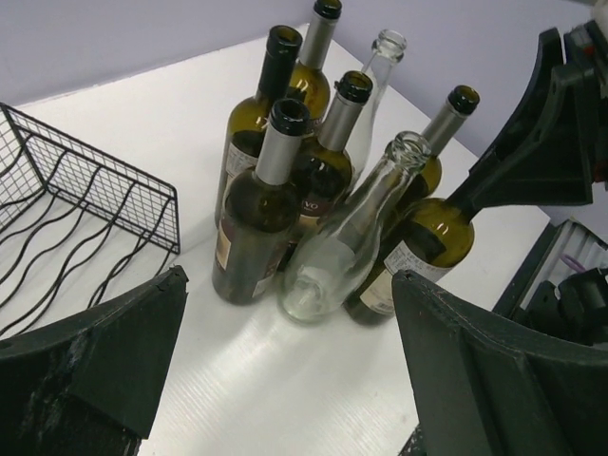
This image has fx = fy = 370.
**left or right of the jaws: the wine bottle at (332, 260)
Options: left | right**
right

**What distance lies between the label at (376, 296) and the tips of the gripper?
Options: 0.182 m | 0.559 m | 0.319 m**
0.319 m

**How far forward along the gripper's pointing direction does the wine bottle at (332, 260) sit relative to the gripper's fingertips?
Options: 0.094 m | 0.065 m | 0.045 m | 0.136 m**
0.136 m

